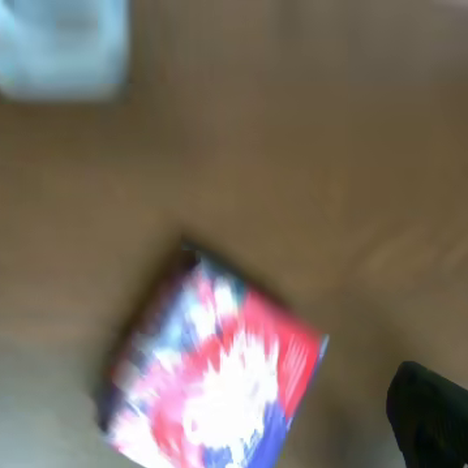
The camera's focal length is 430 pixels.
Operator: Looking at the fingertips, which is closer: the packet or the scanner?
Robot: the packet
